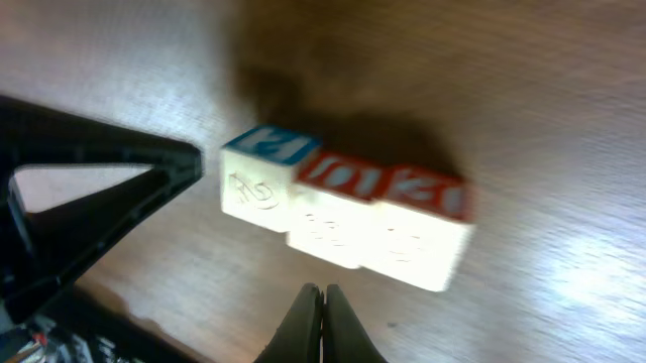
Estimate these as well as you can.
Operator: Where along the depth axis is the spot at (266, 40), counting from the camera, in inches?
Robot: Approximately 5.2 in.
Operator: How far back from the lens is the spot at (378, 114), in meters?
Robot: Approximately 0.128 m.
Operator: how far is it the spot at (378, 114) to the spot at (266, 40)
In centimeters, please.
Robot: Approximately 5.4 cm.
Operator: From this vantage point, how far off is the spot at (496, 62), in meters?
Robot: Approximately 0.105 m.
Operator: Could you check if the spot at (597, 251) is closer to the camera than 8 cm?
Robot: Nope.
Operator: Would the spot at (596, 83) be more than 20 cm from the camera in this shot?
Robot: Nope.
